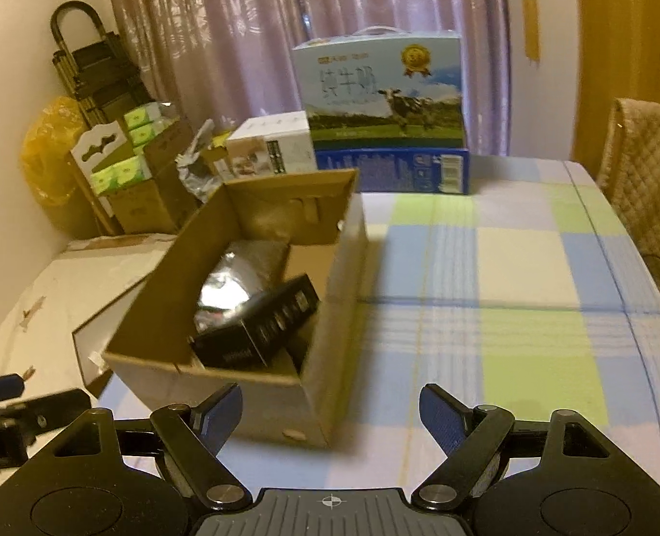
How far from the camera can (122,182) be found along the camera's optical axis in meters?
1.124

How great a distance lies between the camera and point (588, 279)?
0.430m

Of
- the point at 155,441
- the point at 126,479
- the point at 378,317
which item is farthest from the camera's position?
the point at 378,317

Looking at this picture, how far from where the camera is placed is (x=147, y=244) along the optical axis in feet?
4.168

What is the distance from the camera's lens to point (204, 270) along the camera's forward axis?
479 mm

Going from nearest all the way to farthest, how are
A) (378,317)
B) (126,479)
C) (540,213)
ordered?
1. (126,479)
2. (378,317)
3. (540,213)

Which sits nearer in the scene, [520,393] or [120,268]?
[520,393]

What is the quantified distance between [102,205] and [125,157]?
0.225 m

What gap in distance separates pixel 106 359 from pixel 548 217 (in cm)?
67.3

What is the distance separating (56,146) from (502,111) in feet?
6.265

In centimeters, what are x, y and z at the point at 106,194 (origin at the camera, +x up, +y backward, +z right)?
(29.7, -116.1, -83.6)

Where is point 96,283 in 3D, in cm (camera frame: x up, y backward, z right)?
(-3.7, -115.1, -87.2)

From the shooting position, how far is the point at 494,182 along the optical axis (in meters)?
0.655

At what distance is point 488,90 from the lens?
4.328ft

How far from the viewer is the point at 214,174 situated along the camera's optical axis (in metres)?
1.257

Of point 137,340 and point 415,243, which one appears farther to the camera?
point 415,243

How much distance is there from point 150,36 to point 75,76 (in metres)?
0.461

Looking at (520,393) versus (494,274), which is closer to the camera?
(520,393)

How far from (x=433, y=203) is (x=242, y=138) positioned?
387 millimetres

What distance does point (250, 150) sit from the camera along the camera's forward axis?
2.245 feet

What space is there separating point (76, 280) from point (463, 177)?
4.592ft

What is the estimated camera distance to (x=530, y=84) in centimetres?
98.0

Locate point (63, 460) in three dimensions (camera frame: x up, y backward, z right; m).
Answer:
(-0.038, -0.052, -0.055)
